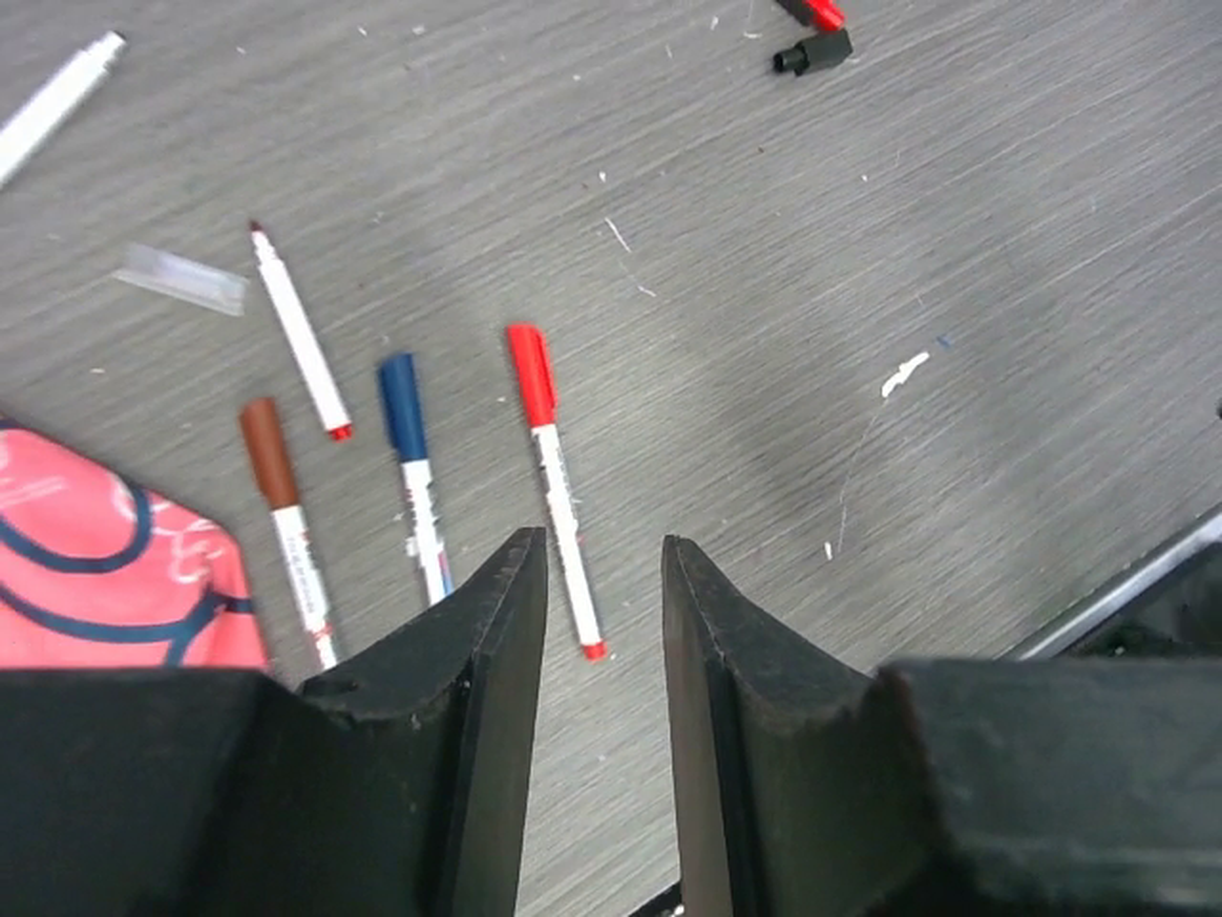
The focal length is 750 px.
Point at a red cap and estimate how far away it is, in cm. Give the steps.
Position in the image: (527, 344)
Endpoints: (523, 324), (545, 425)
Apparent size = sqrt((545 - 523)^2 + (425 - 324)^2) = 103 px
Actual size: about 4.1 cm
Distance = focal length * actual size / apparent size = 750 * 4.1 / 103 = 29.9 cm
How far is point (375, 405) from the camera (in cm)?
29.6
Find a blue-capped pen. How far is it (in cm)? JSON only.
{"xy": [396, 373], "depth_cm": 28.8}
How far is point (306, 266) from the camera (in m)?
0.288
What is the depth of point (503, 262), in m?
0.306
